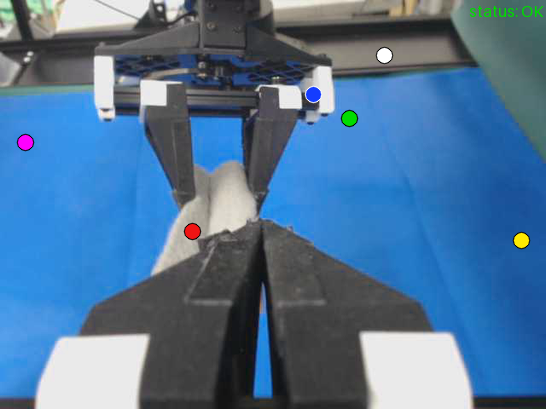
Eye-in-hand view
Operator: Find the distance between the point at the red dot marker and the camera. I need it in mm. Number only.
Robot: 322
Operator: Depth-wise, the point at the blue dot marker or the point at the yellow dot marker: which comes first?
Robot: point at the blue dot marker
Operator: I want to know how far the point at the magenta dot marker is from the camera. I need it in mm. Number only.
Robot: 660
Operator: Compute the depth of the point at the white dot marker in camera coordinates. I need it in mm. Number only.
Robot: 829
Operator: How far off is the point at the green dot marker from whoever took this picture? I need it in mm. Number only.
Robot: 697
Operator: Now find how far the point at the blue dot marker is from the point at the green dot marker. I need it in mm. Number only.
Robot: 347
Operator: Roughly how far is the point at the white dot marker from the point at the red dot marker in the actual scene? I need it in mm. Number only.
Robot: 603
